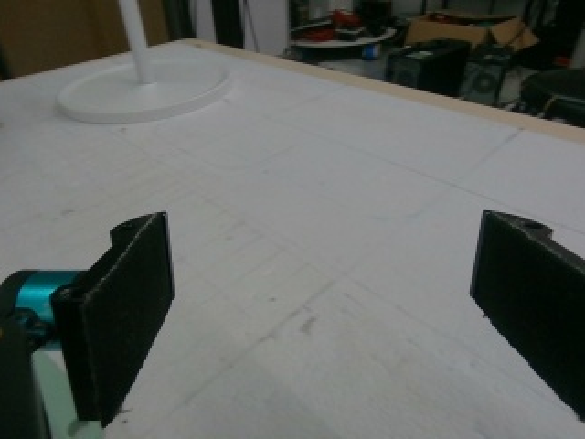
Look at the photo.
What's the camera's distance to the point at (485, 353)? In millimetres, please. 177 mm
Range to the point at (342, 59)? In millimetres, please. 2563 mm
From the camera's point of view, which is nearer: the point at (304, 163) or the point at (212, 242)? the point at (212, 242)
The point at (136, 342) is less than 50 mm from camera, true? no
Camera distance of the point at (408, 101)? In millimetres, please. 427 mm
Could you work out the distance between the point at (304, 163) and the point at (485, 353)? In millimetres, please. 197 mm
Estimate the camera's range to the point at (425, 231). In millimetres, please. 249 mm
